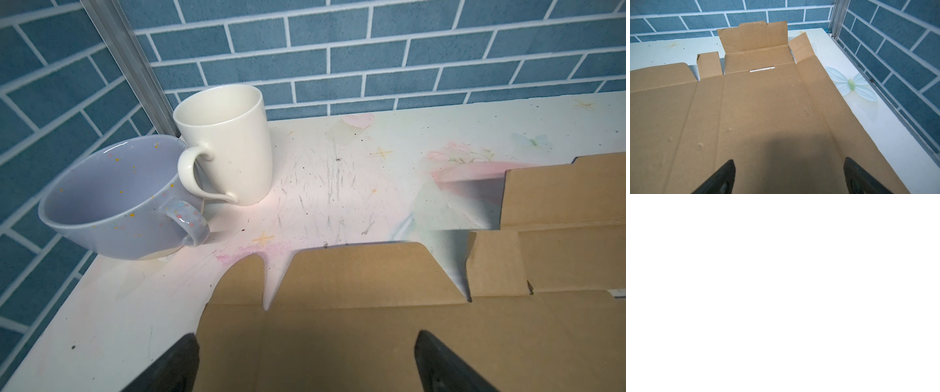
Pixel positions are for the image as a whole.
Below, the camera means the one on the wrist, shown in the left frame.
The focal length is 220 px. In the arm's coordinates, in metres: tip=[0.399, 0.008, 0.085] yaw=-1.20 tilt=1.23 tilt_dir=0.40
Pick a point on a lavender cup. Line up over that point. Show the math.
Lavender cup: pixel (111, 193)
Spot straight below the gripper: (311, 378)
Offset right in the picture ≈ -0.202 m
Offset up in the picture ≈ 0.148 m
Picture right, in the arm's axes = (cos(yaw), sin(yaw)) = (cos(-1.20), sin(-1.20)) = (0.362, -0.932)
Picture up, in the arm's axes = (-sin(yaw), cos(yaw)) = (0.932, 0.362)
Move = offset right * picture right + offset up * picture up = -0.202 * (0.362, -0.932) + 0.148 * (0.932, 0.362) = (0.065, 0.242) m
Goal = tip + move = (0.399, 0.008) + (0.065, 0.242) = (0.464, 0.250) m
Length of the move = sqrt(0.065^2 + 0.242^2) = 0.251 m
Lined up already (within 0.02 m)? 0.251 >= 0.02, so no
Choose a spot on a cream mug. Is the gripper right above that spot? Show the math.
Cream mug: pixel (230, 142)
Spot straight below the gripper: (311, 378)
Offset right in the picture ≈ -0.061 m
Offset up in the picture ≈ 0.146 m
Picture right, in the arm's axes = (cos(yaw), sin(yaw)) = (cos(-1.20), sin(-1.20)) = (0.362, -0.932)
Picture up, in the arm's axes = (-sin(yaw), cos(yaw)) = (0.932, 0.362)
Move = offset right * picture right + offset up * picture up = -0.061 * (0.362, -0.932) + 0.146 * (0.932, 0.362) = (0.114, 0.110) m
Goal = tip + move = (0.399, 0.008) + (0.114, 0.110) = (0.513, 0.118) m
Length of the move = sqrt(0.114^2 + 0.110^2) = 0.158 m
Lined up (within 0.02 m)? 0.158 >= 0.02, so no
